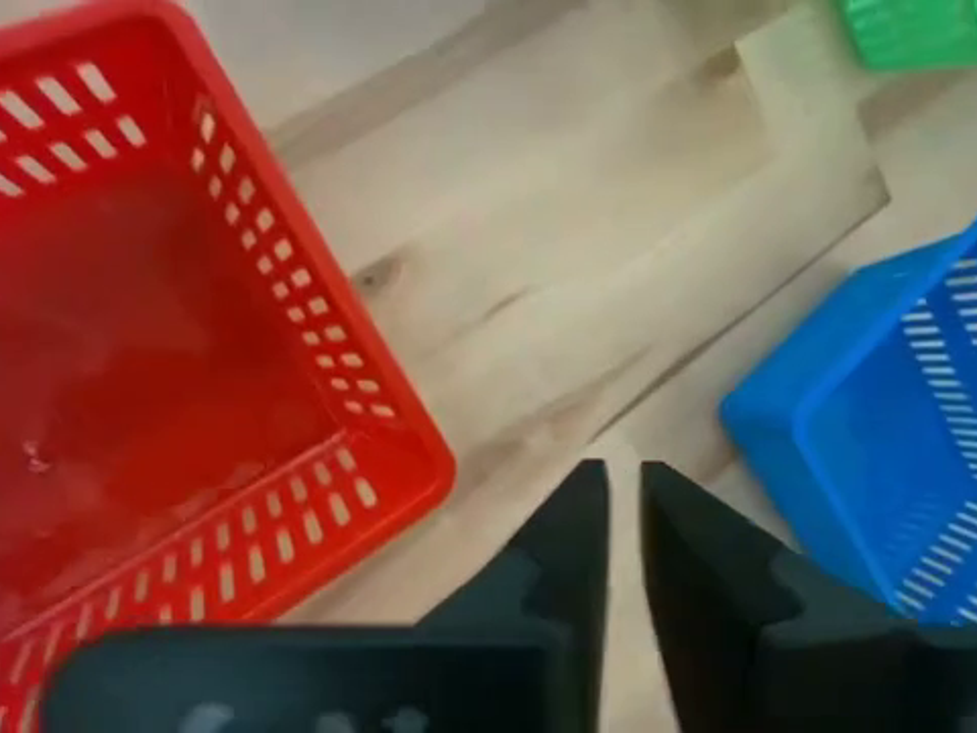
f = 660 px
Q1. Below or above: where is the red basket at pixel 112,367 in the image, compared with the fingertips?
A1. In the image, the red basket at pixel 112,367 is above the fingertips.

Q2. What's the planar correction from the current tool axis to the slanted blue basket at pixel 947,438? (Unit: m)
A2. It's 0.17m to the right and 0.08m down.

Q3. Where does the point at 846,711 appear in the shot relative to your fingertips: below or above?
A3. In the shot, the point at 846,711 is below the fingertips.

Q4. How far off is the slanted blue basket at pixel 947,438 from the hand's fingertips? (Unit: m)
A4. It's 0.25m.

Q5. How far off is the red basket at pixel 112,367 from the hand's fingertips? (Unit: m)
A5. It's 0.14m.

